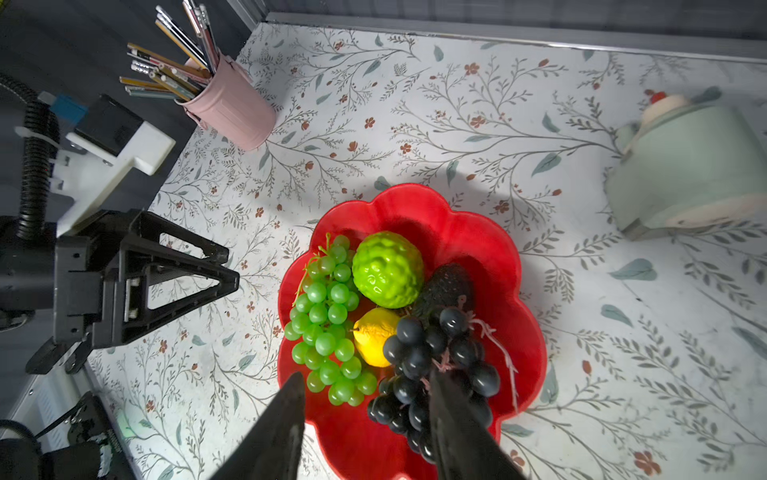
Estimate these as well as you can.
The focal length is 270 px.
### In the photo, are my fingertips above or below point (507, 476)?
Above

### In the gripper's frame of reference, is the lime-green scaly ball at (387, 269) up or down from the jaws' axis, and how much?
4.7 cm down

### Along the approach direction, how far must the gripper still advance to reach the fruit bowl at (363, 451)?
7.2 cm

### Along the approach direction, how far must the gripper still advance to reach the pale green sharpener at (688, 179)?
10.1 cm

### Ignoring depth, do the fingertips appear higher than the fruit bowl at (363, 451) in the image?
Yes

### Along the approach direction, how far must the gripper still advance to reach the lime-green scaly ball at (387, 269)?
14.0 cm

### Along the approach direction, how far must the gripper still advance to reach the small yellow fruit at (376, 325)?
12.5 cm

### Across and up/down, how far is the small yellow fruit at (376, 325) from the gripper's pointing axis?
0.9 cm right, then 9.5 cm down

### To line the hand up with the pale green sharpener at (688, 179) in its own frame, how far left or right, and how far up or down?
20.2 cm right, then 4.1 cm up

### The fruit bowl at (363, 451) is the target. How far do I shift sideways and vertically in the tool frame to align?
0.3 cm left, then 18.3 cm down

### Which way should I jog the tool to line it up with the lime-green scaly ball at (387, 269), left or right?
Right

